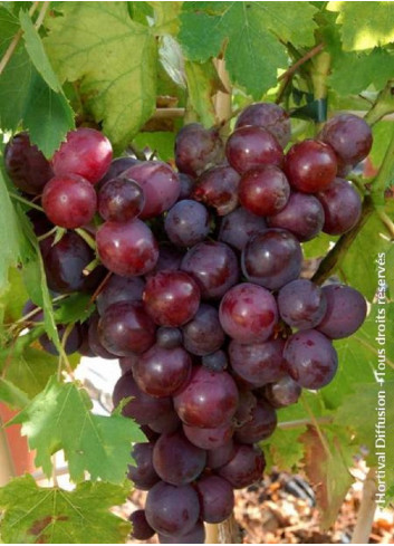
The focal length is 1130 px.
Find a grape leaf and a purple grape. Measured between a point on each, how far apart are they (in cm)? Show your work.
Grape leaf: pixel (77, 433), depth ≈ 46.1 cm
Purple grape: pixel (310, 358), depth ≈ 47.2 cm
Gap in the image plane ≈ 10.1 cm
Depth gap = 47.2 − 46.1 = 1.1 cm
Straight-line distance = √(gap in the image plane² + depth gap²) = √(10.1² + 1.1²) = 10.2 cm
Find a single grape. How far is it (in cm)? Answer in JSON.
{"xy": [207, 399], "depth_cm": 47.9}
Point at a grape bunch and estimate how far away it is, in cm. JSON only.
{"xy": [199, 290], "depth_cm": 46.7}
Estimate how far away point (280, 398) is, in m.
0.511
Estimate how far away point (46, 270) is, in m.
0.486
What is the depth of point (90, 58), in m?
0.493
